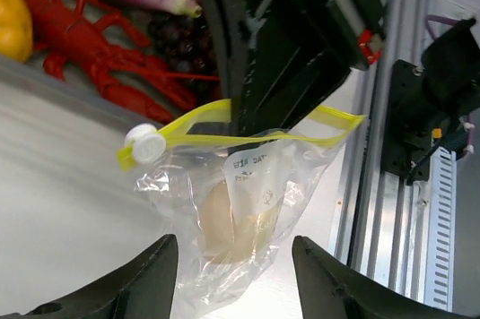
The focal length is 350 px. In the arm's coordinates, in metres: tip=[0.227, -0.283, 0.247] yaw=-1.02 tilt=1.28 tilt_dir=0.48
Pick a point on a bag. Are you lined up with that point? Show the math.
Bag: at (232, 195)
Going straight down, the gripper lands at: (192, 307)
Error right in the picture ≈ 0.004 m
Error up in the picture ≈ 0.041 m
Picture right, in the arm's axes = (cos(yaw), sin(yaw)) = (cos(-1.02), sin(-1.02)) = (0.523, -0.852)
Picture up, in the arm's axes = (-sin(yaw), cos(yaw)) = (0.852, 0.523)
Move = error right · picture right + error up · picture up = 0.004 · (0.523, -0.852) + 0.041 · (0.852, 0.523) = (0.037, 0.018) m
New position = tip + move = (0.227, -0.283) + (0.037, 0.018) = (0.264, -0.265) m
Length of the move = √(0.037² + 0.018²) = 0.041 m
Lined up (within 0.02 m)? 0.041 ≥ 0.02, so no
